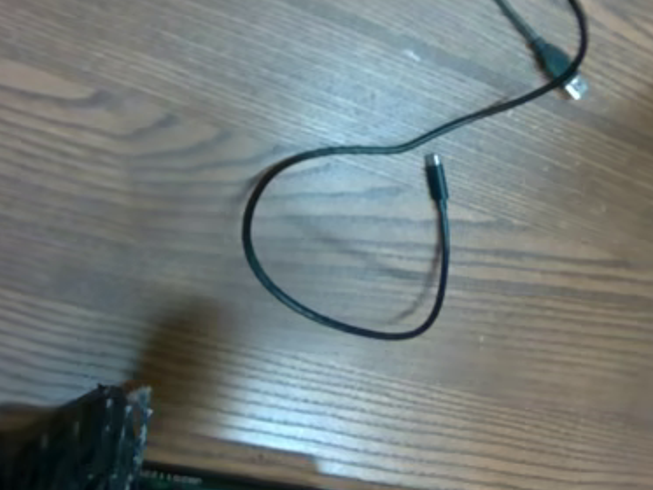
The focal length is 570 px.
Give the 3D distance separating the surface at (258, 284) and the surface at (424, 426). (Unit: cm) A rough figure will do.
15 cm

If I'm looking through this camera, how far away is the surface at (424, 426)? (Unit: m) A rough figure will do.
0.39 m

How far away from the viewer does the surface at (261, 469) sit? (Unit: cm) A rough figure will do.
38 cm

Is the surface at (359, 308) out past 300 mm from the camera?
yep

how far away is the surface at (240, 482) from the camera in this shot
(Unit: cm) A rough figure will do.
36 cm

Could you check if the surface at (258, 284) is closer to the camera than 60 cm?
yep

